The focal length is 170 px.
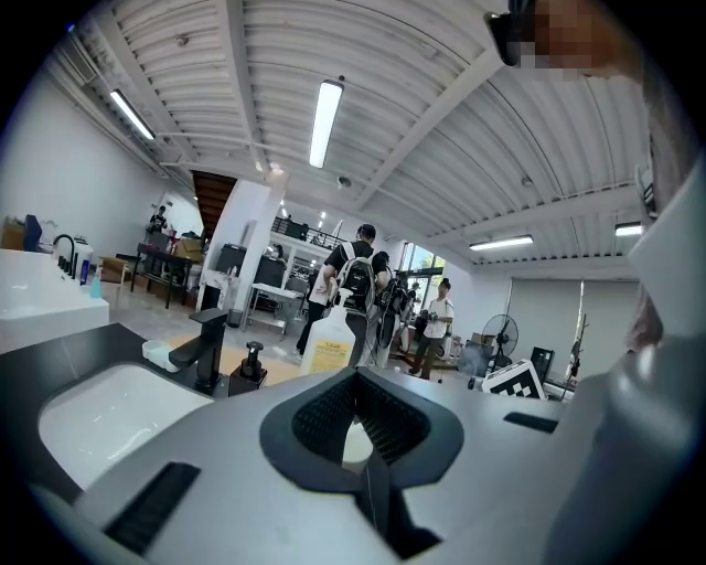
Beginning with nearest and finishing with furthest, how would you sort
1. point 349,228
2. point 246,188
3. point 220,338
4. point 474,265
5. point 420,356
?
1. point 220,338
2. point 420,356
3. point 246,188
4. point 474,265
5. point 349,228

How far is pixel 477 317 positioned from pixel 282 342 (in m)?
4.64

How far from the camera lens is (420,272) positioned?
5378mm

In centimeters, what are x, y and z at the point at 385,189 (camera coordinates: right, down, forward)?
(54.6, -157.4, 253.3)

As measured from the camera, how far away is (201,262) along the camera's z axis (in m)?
2.63

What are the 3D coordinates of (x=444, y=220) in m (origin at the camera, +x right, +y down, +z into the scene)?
(1.724, -1.200, 2.810)

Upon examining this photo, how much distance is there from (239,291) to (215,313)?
108.00 inches

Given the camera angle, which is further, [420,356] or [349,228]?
[349,228]

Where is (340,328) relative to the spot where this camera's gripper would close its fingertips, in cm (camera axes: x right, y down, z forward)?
(-3.4, 4.2, 23.5)

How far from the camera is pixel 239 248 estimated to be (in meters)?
2.68

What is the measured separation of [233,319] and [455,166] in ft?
12.73

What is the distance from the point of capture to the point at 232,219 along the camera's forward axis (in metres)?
2.86

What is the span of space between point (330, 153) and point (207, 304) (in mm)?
2967

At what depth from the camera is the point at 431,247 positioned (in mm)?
3748

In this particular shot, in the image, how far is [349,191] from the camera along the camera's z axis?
2.93 meters

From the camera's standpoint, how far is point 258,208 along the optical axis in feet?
12.29

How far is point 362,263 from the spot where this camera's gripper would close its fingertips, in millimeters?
1239

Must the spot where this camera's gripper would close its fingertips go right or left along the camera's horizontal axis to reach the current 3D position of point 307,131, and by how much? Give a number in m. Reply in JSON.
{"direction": "left", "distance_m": 0.603}

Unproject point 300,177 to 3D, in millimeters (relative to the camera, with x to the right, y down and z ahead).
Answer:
(-990, -2024, 2775)

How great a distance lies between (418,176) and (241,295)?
3327 millimetres

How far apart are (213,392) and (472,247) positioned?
3.65m

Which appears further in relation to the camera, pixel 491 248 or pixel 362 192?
pixel 491 248

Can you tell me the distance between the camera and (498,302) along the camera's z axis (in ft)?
11.07

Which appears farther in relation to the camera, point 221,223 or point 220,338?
point 221,223

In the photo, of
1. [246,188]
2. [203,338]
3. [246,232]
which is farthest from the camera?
[246,232]

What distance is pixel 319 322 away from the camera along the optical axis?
0.35 meters

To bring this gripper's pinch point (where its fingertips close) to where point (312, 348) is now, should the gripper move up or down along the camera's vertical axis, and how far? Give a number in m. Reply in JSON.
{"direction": "down", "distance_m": 0.079}
